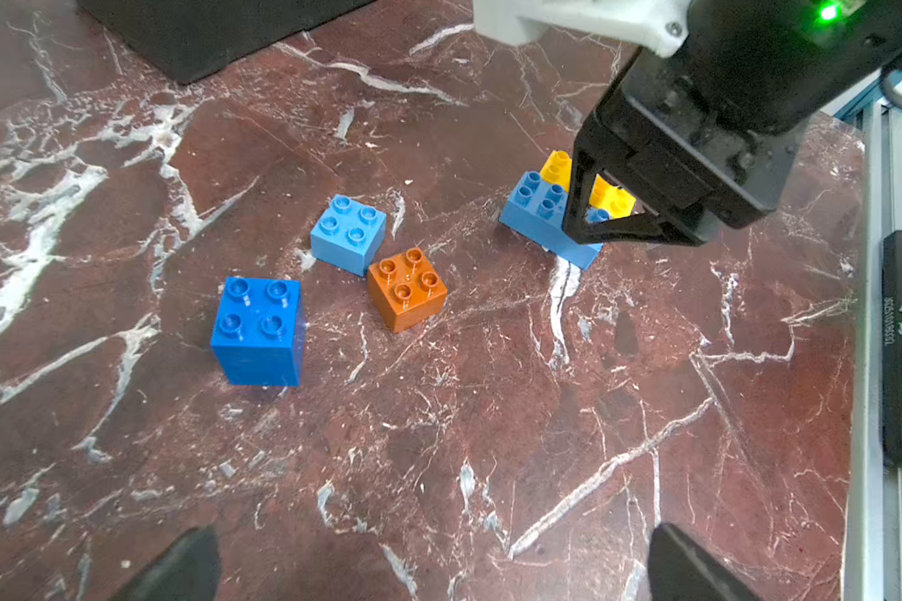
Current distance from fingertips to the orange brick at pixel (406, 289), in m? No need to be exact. I estimate 0.14 m.
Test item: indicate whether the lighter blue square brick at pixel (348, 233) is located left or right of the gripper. Going by the photo, left.
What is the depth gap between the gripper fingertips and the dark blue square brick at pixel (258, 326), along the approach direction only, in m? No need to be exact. 0.10 m from the fingertips.
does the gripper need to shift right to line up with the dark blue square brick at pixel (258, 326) no
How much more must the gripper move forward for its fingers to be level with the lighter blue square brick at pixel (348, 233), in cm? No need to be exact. 16 cm forward.
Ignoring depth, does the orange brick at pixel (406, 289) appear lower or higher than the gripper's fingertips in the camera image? In the camera image, the orange brick at pixel (406, 289) appears higher than the gripper's fingertips.
